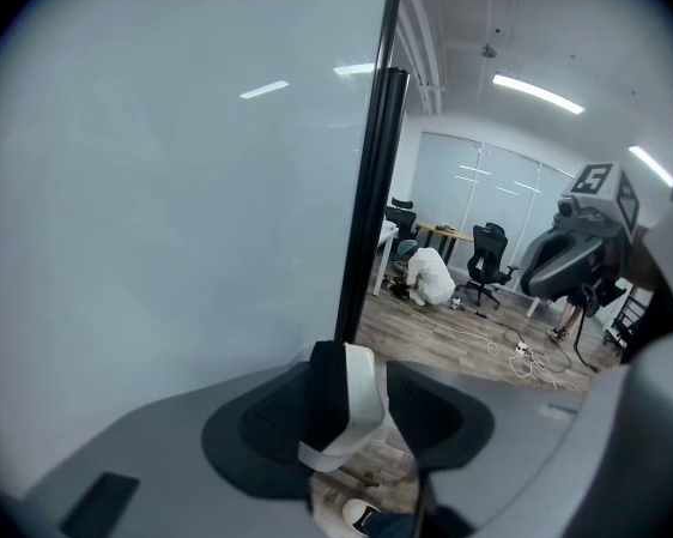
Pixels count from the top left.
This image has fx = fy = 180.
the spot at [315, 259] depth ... 10.2 centimetres.
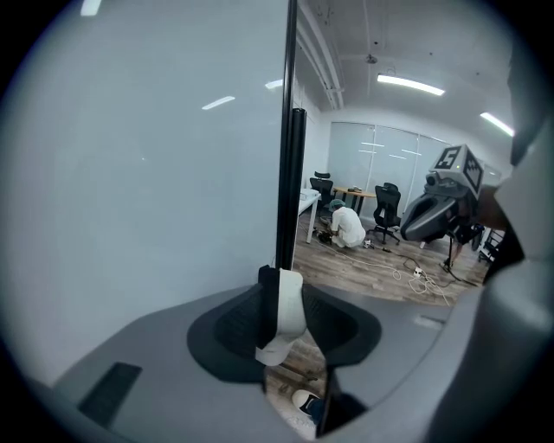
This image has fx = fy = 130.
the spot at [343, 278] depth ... 137.4 centimetres.
